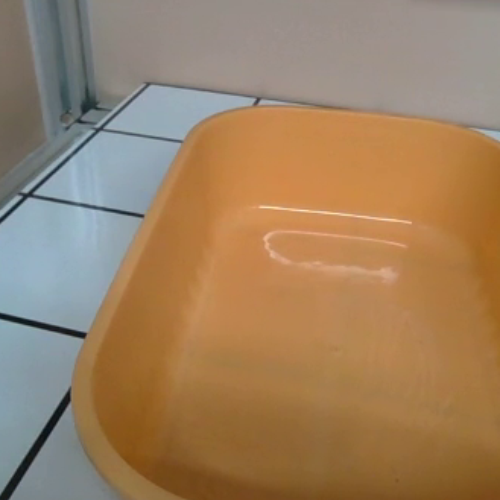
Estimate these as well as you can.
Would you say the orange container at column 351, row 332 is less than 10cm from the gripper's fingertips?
No.
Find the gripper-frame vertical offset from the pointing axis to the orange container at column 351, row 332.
Down: 8.9cm.
